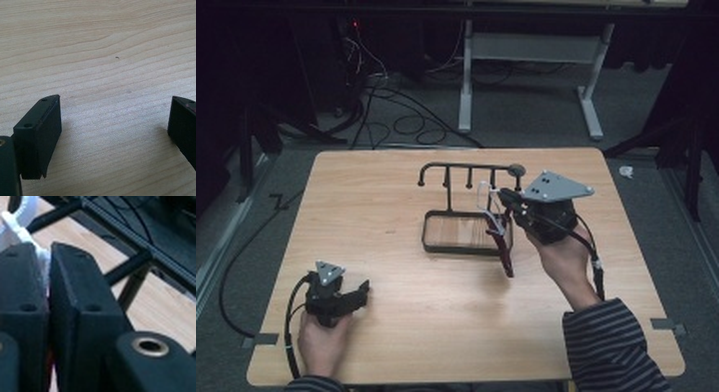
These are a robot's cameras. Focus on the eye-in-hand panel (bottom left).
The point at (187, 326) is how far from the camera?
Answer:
Around 0.483 meters.
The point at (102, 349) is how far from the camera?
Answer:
Around 0.079 meters.
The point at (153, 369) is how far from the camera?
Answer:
Around 0.069 meters.
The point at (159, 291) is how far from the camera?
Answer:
Around 0.507 meters.
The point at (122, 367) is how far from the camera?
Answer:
Around 0.071 meters.
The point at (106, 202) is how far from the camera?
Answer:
Around 1.849 meters.
